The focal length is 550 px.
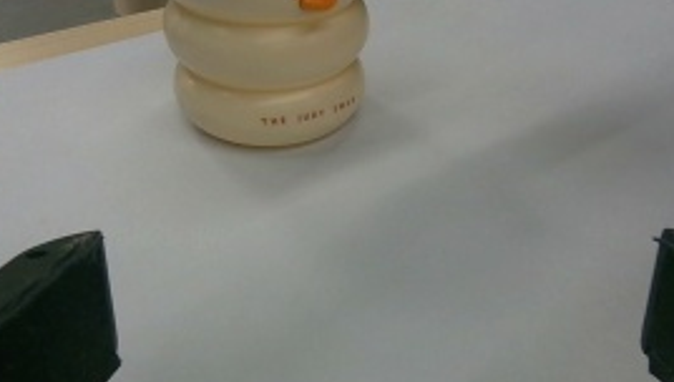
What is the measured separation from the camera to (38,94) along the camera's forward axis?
1.056 feet

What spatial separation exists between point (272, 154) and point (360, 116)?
2.43 inches

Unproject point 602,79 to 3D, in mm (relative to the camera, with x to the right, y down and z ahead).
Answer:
(176, -74, 364)

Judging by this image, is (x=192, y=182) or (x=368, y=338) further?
(x=192, y=182)

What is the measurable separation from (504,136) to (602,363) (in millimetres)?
145

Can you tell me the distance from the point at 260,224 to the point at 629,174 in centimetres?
19.1

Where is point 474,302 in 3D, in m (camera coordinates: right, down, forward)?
(0.053, 0.044, 0.211)

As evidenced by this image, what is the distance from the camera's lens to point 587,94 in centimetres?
34.7

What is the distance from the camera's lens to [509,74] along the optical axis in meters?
0.364

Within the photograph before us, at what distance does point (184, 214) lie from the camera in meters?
0.245

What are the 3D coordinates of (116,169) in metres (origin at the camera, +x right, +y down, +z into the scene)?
(-0.108, -0.010, 0.268)

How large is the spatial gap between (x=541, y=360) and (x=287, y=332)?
0.299ft

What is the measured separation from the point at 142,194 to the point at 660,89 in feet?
1.065

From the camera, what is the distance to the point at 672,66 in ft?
1.253

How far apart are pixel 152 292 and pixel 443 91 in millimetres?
217

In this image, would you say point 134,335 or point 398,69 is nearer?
point 134,335

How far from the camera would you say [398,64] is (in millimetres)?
369

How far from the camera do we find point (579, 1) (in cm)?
47.7

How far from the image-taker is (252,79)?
0.841 ft

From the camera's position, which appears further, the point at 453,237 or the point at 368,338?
the point at 453,237

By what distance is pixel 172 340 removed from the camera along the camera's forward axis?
0.192 m

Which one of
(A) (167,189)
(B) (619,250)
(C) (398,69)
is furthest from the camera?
(C) (398,69)

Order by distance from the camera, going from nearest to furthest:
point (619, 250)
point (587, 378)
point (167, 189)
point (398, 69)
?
point (587, 378), point (619, 250), point (167, 189), point (398, 69)
